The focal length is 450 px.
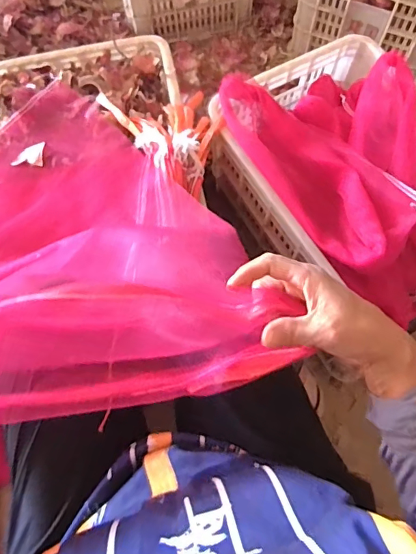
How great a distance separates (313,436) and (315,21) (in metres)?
0.913

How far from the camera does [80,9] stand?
45.82 inches

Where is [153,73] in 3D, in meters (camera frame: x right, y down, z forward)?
(-0.108, -0.403, 0.836)

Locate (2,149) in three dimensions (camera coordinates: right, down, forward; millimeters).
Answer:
(-357, -222, 749)

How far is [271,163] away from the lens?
2.367ft

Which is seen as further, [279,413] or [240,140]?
[240,140]

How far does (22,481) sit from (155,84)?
70.1 cm

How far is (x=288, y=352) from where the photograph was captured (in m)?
0.432

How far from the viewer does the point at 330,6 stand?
96.3 cm

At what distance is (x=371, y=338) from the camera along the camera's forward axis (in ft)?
1.272

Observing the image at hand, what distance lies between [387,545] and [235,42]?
1.188 metres

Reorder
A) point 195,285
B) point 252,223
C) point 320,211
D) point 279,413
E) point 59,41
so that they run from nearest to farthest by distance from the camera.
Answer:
point 195,285
point 279,413
point 320,211
point 252,223
point 59,41

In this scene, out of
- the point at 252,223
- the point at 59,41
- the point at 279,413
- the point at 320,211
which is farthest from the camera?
the point at 59,41

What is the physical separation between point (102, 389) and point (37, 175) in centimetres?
42.8

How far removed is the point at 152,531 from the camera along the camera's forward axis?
349 millimetres

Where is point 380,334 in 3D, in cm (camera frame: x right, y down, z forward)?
(14.1, 4.4, 38.8)

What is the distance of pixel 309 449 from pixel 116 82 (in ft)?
2.271

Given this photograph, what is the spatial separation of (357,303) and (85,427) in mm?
321

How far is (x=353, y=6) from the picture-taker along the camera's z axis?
94.1 cm

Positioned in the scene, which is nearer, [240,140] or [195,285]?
[195,285]

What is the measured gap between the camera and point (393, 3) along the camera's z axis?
0.899 m

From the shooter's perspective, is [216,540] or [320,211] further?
[320,211]

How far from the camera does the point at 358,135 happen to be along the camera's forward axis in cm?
74.7
